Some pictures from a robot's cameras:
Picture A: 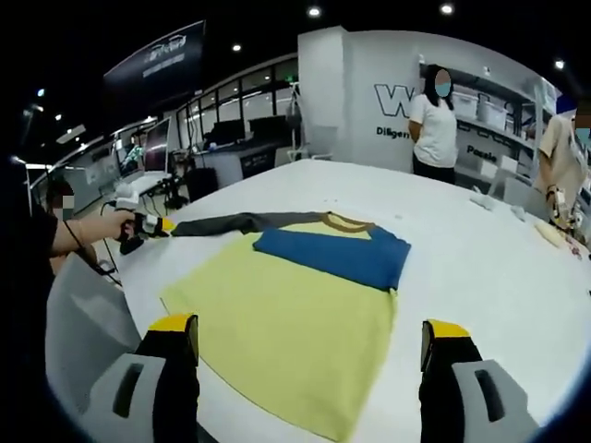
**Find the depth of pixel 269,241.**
approximately 417 mm

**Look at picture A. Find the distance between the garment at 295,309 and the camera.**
approximately 269 mm

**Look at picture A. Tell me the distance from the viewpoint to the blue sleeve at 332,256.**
approximately 367 mm

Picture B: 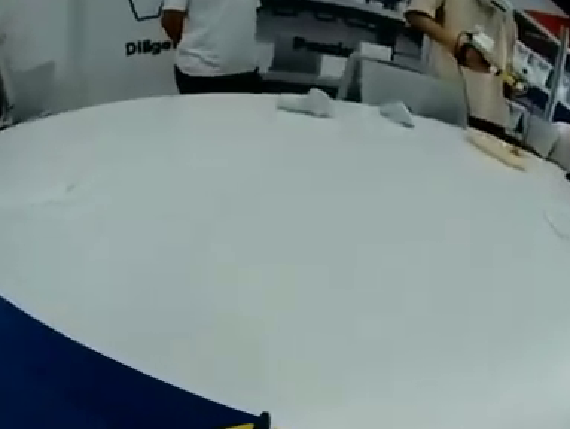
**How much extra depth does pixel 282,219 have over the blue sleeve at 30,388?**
approximately 181 mm

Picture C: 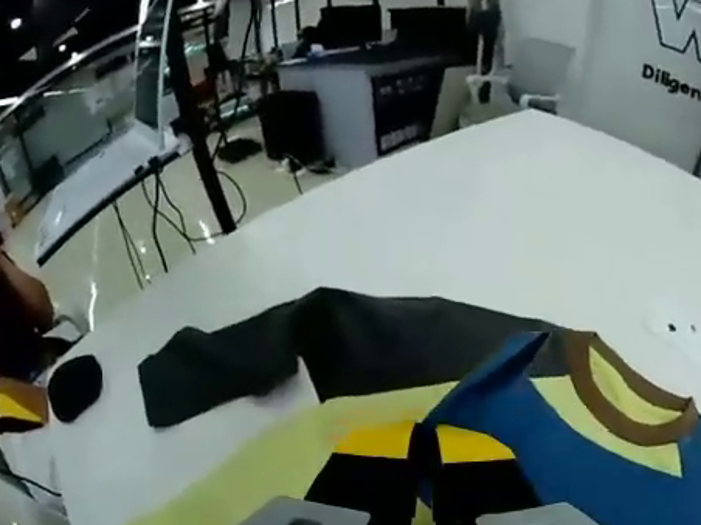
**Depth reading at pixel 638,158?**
approximately 490 mm

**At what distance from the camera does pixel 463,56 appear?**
approximately 1917 mm

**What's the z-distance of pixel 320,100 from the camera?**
approximately 2073 mm

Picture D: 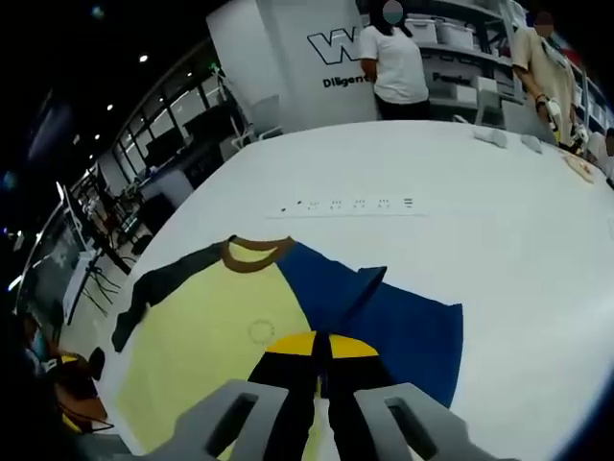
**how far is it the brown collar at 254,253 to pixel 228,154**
approximately 2214 mm

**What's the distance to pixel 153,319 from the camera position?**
approximately 261 mm

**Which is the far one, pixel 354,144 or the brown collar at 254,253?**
pixel 354,144

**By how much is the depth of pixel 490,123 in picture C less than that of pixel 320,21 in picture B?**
1534 mm

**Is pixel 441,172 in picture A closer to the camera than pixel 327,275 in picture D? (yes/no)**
no

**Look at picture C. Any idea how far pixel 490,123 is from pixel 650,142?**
approximately 1915 mm

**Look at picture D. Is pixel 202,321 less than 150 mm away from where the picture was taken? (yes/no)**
no

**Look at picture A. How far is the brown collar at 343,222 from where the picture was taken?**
approximately 475 mm

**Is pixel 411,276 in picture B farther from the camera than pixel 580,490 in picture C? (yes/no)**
yes

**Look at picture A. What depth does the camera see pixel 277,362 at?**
approximately 197 mm

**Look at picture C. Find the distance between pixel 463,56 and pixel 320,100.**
approximately 1065 mm

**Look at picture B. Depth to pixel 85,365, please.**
approximately 129 mm

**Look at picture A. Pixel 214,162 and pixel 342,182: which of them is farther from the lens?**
pixel 214,162

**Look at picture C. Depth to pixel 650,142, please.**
approximately 1413 mm

